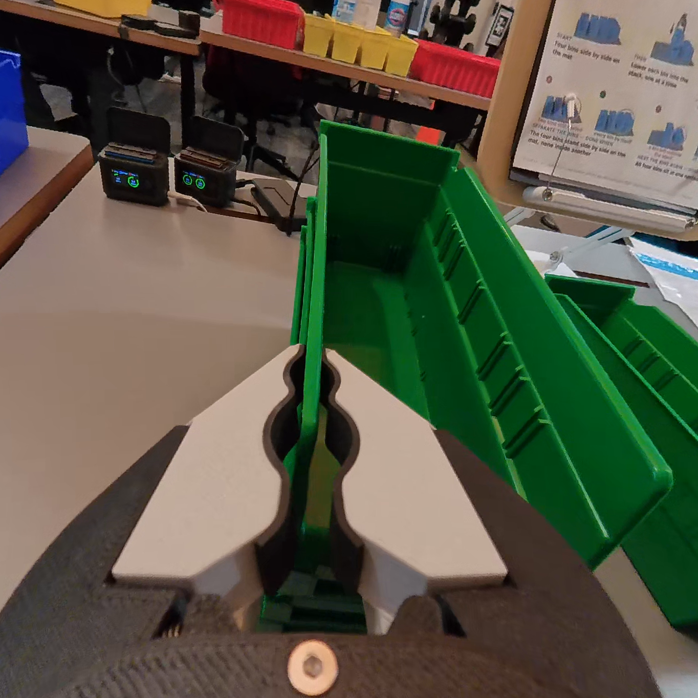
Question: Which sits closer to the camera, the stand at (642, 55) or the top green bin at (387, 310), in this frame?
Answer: The top green bin sits closer.

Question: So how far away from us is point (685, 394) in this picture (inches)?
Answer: Estimated at 14.7 in.

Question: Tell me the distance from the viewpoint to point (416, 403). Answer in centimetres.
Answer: Around 25.6 cm.

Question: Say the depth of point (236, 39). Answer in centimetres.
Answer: It's roughly 146.7 cm from the lens.

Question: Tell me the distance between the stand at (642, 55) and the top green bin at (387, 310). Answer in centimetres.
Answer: My estimate is 41.0 cm.

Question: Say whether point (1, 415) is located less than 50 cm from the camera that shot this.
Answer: yes

